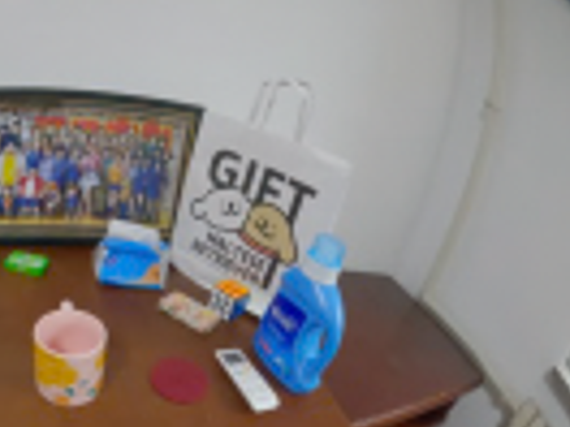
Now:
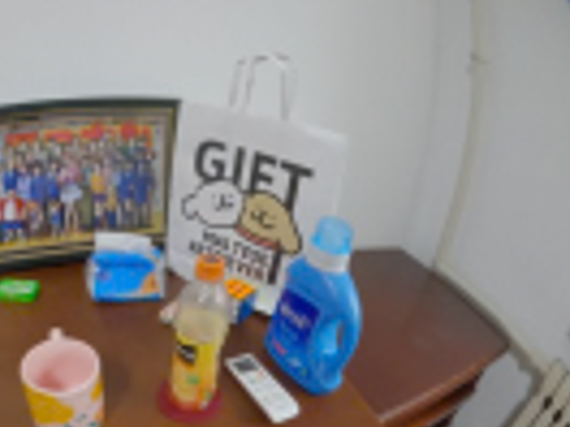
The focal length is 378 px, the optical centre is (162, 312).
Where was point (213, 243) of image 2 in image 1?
[216, 245]
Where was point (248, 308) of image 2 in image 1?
[240, 308]
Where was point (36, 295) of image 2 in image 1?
[44, 270]
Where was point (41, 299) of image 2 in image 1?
[48, 275]
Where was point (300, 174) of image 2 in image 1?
[304, 192]
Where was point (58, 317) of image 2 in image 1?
[64, 293]
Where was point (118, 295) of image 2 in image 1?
[122, 280]
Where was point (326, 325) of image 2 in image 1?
[311, 330]
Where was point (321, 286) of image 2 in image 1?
[311, 294]
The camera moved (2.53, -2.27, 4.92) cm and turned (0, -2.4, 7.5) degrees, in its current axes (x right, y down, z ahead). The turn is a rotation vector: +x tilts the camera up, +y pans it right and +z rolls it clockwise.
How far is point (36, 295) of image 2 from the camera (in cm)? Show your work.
Same point in image 1: (44, 270)
Lens distortion: small
With the camera's turn undone = (44, 270) rotated by (0, 2.4, -7.5) degrees = (57, 285)
Disparity in x = 57 − 36 = 21 px
Pixels from centre = 57 − 162 = -105 px
Depth = (focal length × move right − pixels from centre × move ahead) / disparity = (378 × 2.53 − (-105) × 4.92) / 21 = (956.34 − (-516.6)) / 21 = 1472.94 / 21 = 70.1 cm
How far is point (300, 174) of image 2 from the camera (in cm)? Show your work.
Same point in image 1: (304, 192)
Lens distortion: too large to triangulate
Depth by eye ≈ 53.5 cm
